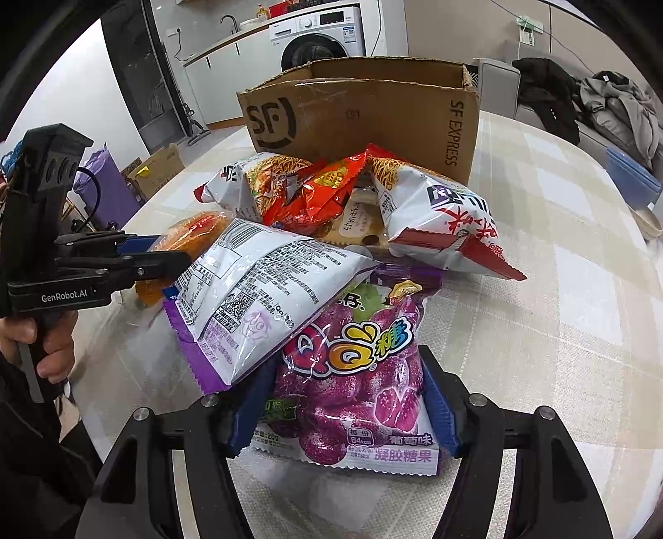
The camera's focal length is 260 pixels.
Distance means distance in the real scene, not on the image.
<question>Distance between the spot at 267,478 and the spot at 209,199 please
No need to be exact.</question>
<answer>The distance is about 22 cm.</answer>
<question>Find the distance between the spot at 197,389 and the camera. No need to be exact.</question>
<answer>Looks like 13 cm.</answer>
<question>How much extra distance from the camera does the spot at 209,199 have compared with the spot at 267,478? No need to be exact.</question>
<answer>About 10 cm.</answer>
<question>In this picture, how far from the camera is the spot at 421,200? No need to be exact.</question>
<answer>Close to 11 cm.</answer>
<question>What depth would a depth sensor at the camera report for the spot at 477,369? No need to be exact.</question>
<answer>That's 12 cm.</answer>
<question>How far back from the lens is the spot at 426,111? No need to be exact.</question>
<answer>Roughly 14 cm.</answer>
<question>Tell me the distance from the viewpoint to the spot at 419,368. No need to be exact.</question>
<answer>About 10 cm from the camera.</answer>
